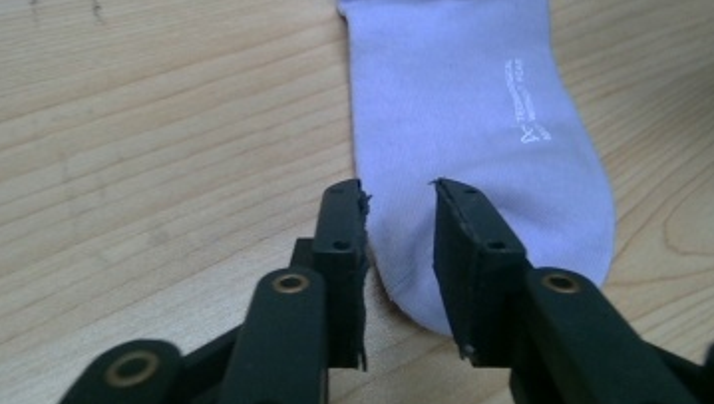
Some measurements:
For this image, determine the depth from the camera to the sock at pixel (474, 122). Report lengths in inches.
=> 5.7
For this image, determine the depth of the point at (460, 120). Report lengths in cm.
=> 14.5
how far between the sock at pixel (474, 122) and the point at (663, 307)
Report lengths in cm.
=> 8.1
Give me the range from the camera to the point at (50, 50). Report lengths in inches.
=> 6.0
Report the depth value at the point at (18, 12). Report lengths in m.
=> 0.158
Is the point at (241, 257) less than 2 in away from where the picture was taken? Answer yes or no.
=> No
